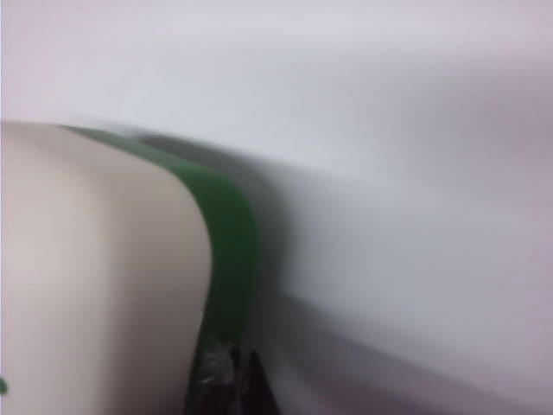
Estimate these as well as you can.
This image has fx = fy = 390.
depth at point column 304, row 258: 5 in
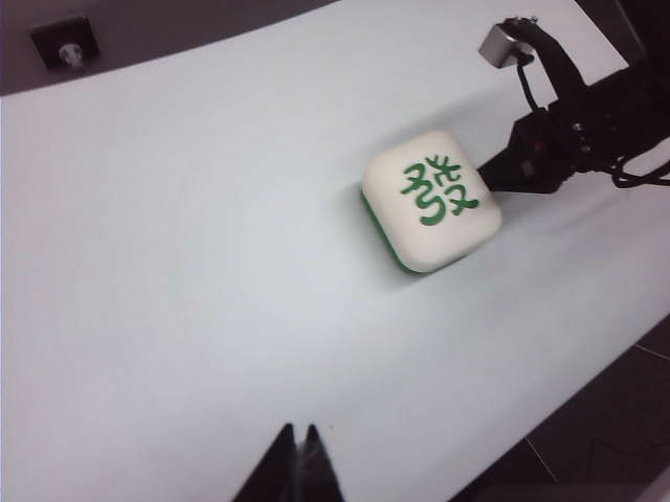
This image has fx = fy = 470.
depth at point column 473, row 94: 19 in
